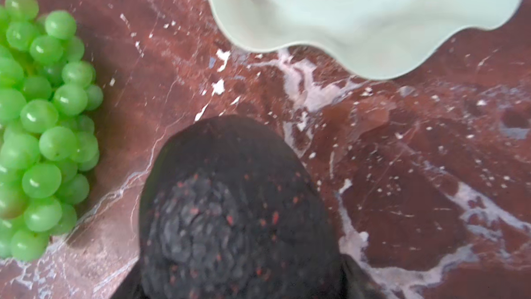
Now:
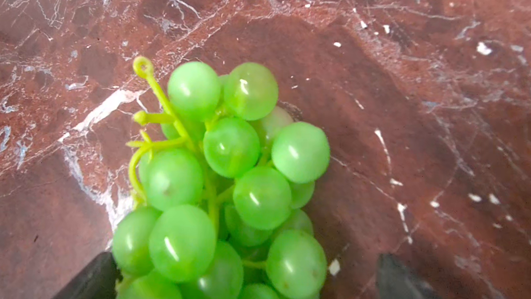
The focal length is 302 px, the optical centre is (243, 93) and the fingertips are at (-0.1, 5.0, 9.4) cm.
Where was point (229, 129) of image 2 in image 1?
[15, 25]
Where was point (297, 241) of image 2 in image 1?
[75, 65]
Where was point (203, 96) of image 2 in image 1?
out of view
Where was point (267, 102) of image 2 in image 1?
[33, 7]
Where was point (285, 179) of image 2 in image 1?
[54, 38]
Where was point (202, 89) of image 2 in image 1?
out of view
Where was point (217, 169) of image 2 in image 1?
[18, 47]
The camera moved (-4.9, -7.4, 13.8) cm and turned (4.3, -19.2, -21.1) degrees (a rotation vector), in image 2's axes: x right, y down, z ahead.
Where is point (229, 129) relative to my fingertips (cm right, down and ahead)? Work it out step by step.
In image 1: (15, 25)
Lens distortion: small
Corrected for the turn = (15, 25) rotated by (-4.3, 19.2, 21.1) degrees = (174, 9)
Disparity in y = 9 - 129 = -120 px
Pixels from centre = 9 - 93 = -84 px
Depth = (focal length * move down - pixels from centre * move ahead) / disparity = (302 * (-7.4) - (-84) * 13.8) / (-120) = (-2234.8 - (-1159.2)) / (-120) = -1075.6 / (-120) = 9.0 cm
Right of the camera = (x - centre x) * depth / focal length = (229 - 243) * 9.0 / 302 = -0.4 cm
Down from the camera = (y - centre y) * depth / focal length = (129 - 93) * 9.0 / 302 = 1.1 cm
From the fingertips = (right, down, depth) - fingertips = (-0.4, 1.1, 9.0) - (-0.1, 5.0, 9.4) = (-0.3, -3.9, -0.4) cm
Between the fingers? no
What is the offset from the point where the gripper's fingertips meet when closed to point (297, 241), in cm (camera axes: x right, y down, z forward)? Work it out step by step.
In image 1: (75, 65)
Lens distortion: small
Corrected for the turn = (75, 65) rotated by (-4.3, 19.2, 21.1) degrees = (204, 55)
Disparity in y = 55 - 241 = -186 px
Pixels from centre = 55 - 93 = -38 px
Depth = (focal length * move down - pixels from centre * move ahead) / disparity = (302 * (-7.4) - (-38) * 13.8) / (-186) = (-2234.8 - (-524.4)) / (-186) = -1710.4 / (-186) = 9.2 cm
Right of the camera ≈ 1.7 cm
Down from the camera ≈ 4.2 cm
From the fingertips = (right, down, depth) - fingertips = (1.7, 4.2, 9.2) - (-0.1, 5.0, 9.4) = (1.8, -0.8, -0.2) cm
Between the fingers? yes
